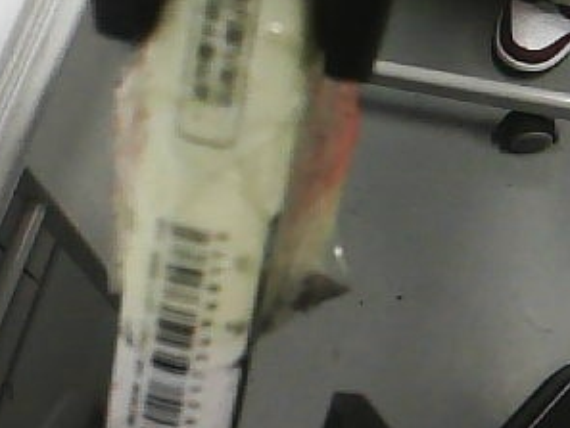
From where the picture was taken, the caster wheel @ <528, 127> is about 46 inches away.
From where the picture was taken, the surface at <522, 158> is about 47 inches away.
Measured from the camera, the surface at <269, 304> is 4 inches away.
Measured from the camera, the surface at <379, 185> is 47 inches away.
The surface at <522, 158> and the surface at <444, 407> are 13 inches apart.
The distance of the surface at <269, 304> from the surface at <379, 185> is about 43 inches.
